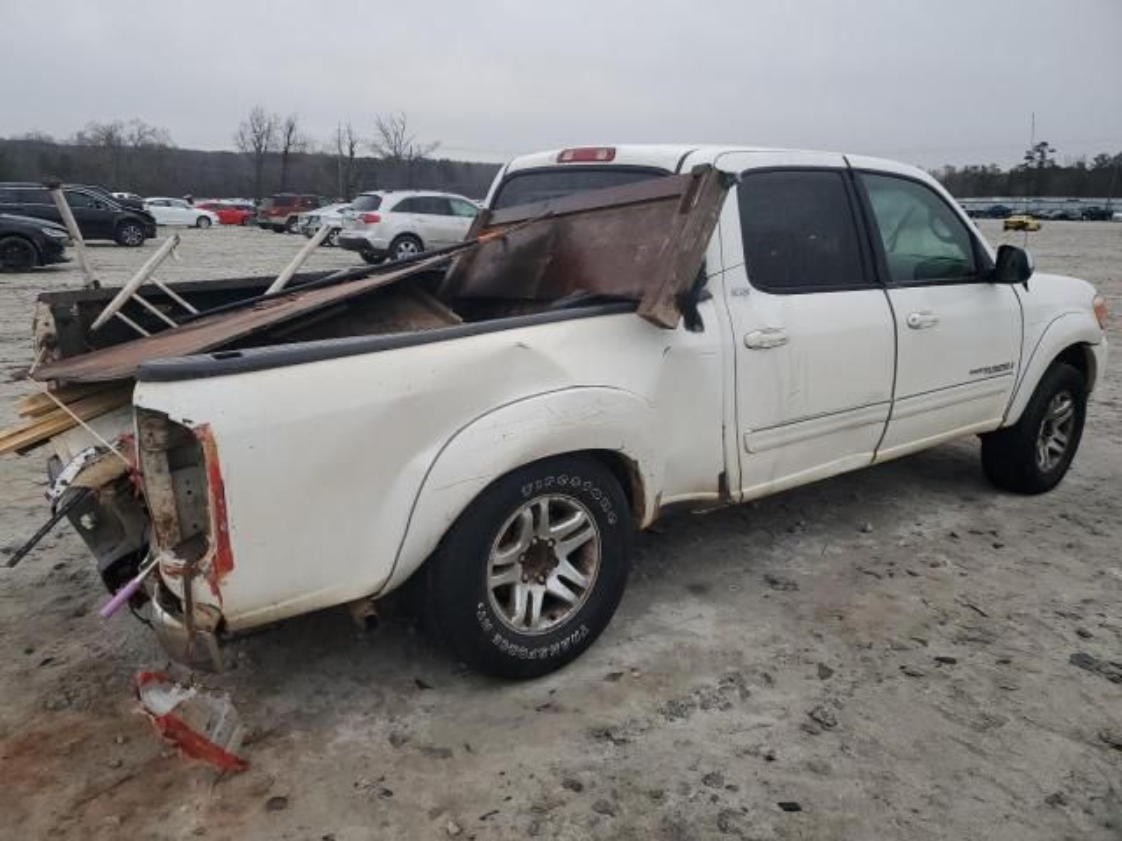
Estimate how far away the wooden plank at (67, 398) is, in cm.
296.5
